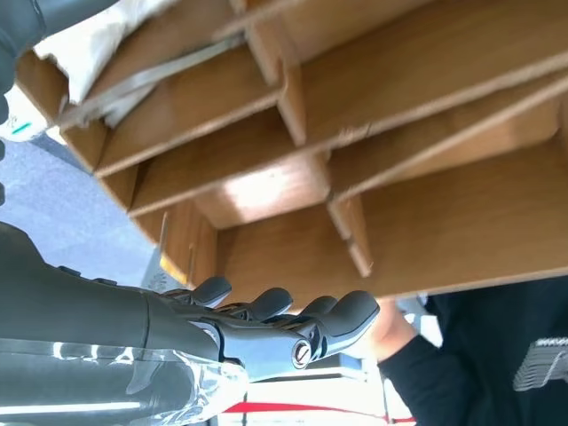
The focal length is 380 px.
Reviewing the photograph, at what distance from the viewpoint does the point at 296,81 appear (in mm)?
157

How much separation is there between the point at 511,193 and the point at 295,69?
11.4 cm

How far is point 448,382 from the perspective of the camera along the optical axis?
25.39 inches

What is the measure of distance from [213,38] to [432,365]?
0.67m

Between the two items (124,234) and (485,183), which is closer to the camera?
(485,183)

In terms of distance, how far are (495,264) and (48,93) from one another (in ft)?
0.68

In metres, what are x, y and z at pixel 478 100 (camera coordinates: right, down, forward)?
(0.067, -0.039, 0.137)

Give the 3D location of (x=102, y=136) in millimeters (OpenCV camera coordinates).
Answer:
(-88, -37, 180)

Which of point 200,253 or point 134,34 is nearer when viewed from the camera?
point 134,34

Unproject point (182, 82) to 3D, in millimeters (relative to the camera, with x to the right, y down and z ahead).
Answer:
(-46, -58, 169)

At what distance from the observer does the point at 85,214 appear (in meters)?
1.83

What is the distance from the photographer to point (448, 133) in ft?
0.46

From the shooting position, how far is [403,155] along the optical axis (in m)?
0.15

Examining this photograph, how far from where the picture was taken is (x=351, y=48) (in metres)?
0.16

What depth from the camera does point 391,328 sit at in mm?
648

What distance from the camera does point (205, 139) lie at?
0.597 ft

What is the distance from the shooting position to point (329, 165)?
16.7 centimetres

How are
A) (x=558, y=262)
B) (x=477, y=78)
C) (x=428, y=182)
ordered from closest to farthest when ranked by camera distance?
(x=477, y=78)
(x=558, y=262)
(x=428, y=182)

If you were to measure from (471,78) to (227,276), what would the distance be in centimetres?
16.2

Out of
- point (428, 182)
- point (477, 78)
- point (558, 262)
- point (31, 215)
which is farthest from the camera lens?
point (31, 215)

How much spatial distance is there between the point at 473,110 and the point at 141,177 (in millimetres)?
152

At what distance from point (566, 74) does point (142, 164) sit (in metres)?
0.18
